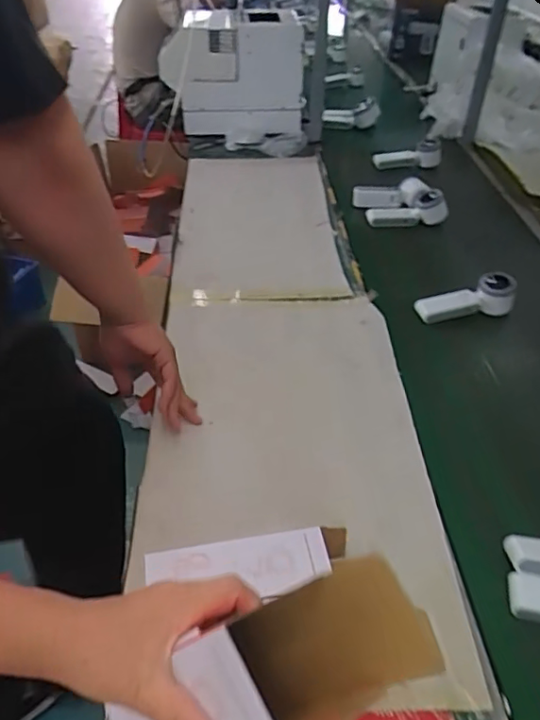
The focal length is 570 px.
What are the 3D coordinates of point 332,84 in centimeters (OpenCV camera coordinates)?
(21.4, -94.0, 193.1)

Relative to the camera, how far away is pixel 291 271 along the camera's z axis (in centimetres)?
103.8

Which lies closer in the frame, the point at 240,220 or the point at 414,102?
the point at 240,220

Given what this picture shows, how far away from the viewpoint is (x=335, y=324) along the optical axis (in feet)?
3.080

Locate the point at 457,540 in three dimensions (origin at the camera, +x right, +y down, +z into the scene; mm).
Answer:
(360, 347, 1085)

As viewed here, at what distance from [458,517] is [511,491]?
0.111 m

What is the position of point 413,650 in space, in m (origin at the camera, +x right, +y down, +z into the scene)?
(0.075, 0.152, 0.295)

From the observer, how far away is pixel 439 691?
0.505m

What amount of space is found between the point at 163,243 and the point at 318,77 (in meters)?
0.685

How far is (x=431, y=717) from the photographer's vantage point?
49.2 centimetres

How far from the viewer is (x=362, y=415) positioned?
805 mm

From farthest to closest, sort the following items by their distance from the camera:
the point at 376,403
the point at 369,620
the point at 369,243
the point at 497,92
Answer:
the point at 497,92 → the point at 369,243 → the point at 376,403 → the point at 369,620

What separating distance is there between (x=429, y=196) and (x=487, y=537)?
688 mm

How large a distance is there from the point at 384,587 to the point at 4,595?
0.726 feet

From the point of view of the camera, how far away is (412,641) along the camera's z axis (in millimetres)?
296

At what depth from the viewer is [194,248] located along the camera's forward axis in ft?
3.589

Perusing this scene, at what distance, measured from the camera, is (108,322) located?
69.2cm

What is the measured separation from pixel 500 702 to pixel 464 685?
3.7 cm

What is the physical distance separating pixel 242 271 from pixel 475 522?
25.69 inches

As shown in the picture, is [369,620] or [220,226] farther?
[220,226]

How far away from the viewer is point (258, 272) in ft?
3.402

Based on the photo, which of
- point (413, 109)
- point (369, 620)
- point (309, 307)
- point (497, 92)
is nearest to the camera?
point (369, 620)

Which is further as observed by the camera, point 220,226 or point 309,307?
point 220,226
